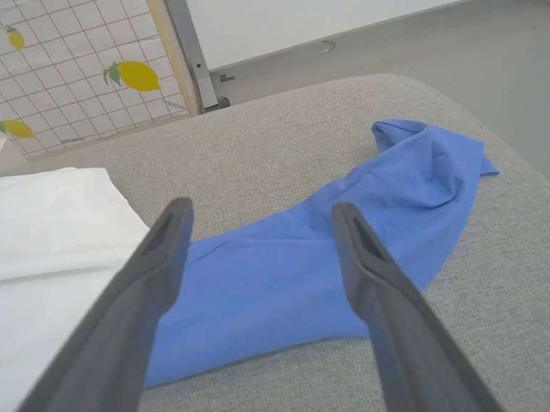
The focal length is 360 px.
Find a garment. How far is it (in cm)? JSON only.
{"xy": [260, 305], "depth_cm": 22.4}
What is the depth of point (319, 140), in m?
0.34
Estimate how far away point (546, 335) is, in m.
0.20
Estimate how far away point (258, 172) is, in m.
0.32
